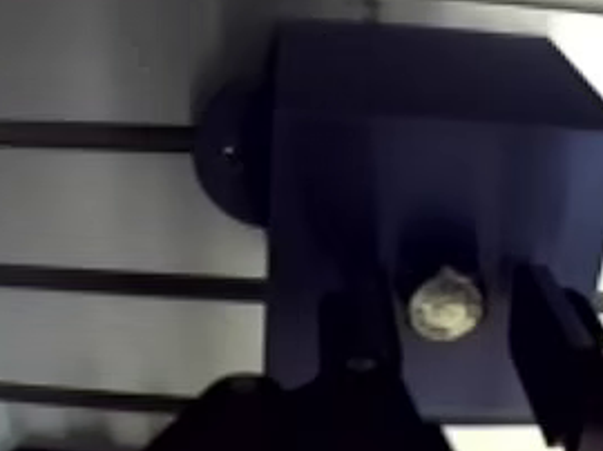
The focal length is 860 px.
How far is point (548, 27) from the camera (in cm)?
22.6
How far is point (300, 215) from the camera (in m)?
0.18
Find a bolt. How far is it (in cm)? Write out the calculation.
Position in the image: (445, 309)
Edges: (419, 334), (471, 282)
Size in pixels = √((471 - 419)² + (334 - 282)²) = 74 px
Physical size ≈ 1.6 cm
Distance = focal length · physical size / size in pixels = 860 · 1.6 / 74 = 18.6 cm
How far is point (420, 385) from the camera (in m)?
0.19
